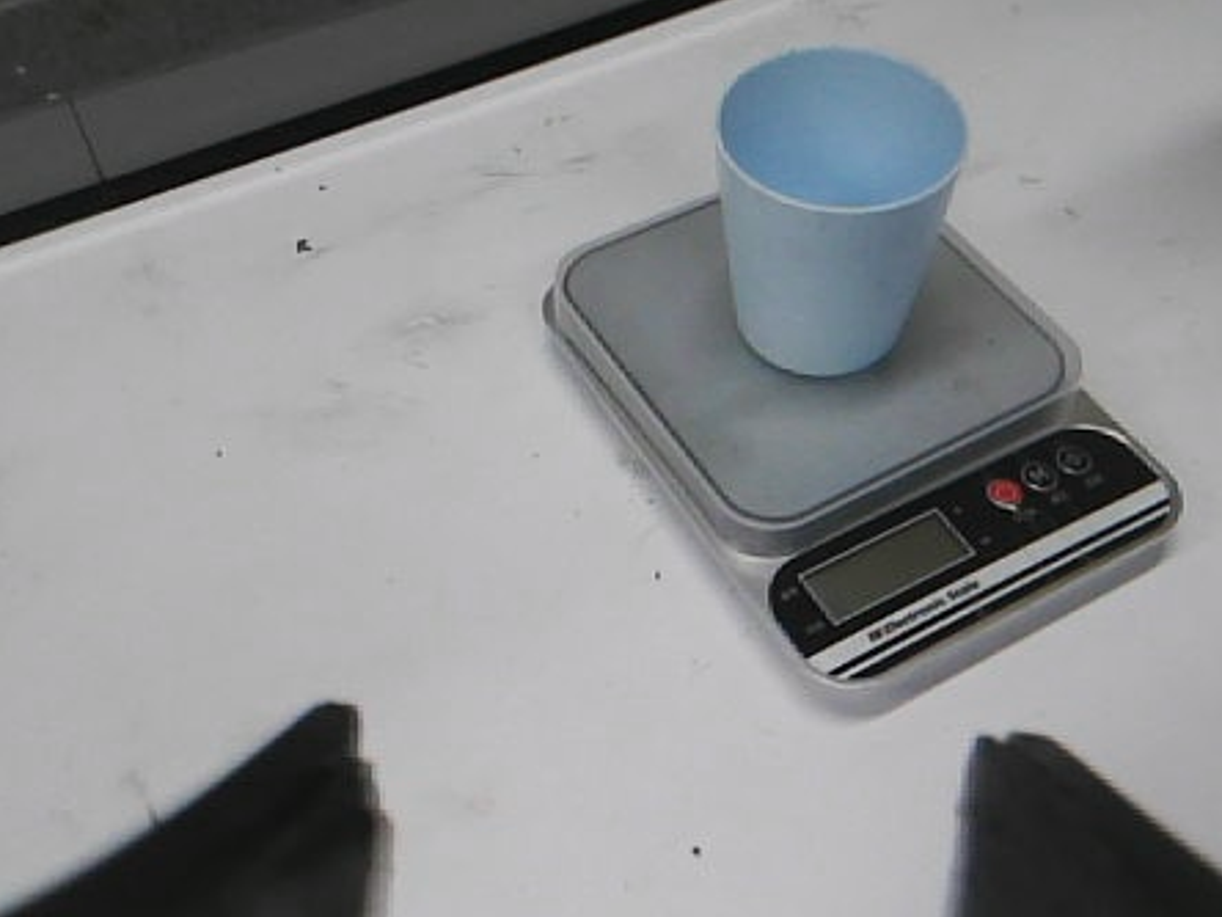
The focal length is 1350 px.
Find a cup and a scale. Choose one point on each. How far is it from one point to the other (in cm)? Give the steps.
Cup: at (843, 141), depth ≈ 43.7 cm
Scale: at (904, 513), depth ≈ 43.5 cm
Difference across the image ≈ 12.2 cm
Depth difference = 43.7 - 43.5 = 0.2 cm
Distance = √(difference across the image² + depth difference²) = √(12.2² + 0.2²) = 12.2 cm
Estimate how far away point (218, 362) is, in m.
0.504
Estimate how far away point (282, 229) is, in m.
0.550
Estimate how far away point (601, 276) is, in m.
0.480
